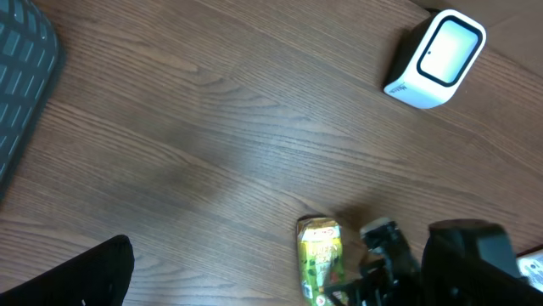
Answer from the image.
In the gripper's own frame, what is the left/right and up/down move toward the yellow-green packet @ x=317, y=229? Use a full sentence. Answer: To line the gripper up with the yellow-green packet @ x=317, y=229 in its own frame, it should move 6.5 centimetres to the right and 20.6 centimetres down.
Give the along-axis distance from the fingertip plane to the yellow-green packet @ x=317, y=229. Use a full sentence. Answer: Along where the gripper points, the separation between its tips and the yellow-green packet @ x=317, y=229 is 24.4 centimetres.
